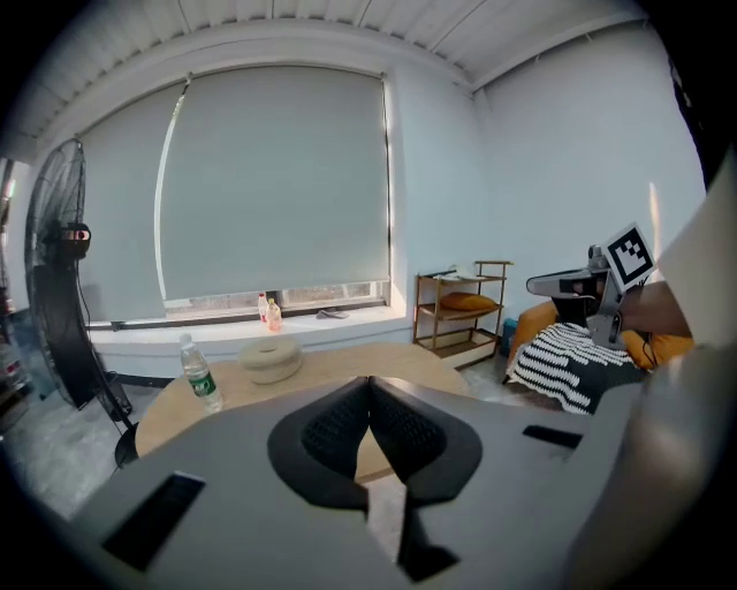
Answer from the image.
> How much distance separates the camera from the blind near (276, 186)?
1: 27.8 cm
2: 208.6 cm
3: 106.6 cm
4: 54.5 cm
3
> how far pixel (252, 360) from the blind near (276, 186)
1: 356.3 cm
2: 117.3 cm
3: 67.3 cm
4: 204.4 cm
2
> How far is pixel (392, 296) from me, looking through this camera?
1: 268.5 cm
2: 151.7 cm
3: 475.3 cm
4: 841.2 cm
2
> How far is pixel (395, 136) from where the picture was taken?
1: 463.5 cm
2: 233.6 cm
3: 59.4 cm
4: 117.8 cm
4
> depth check: pixel (480, 171) beyond pixel (214, 333)?
1: Yes
2: No
1
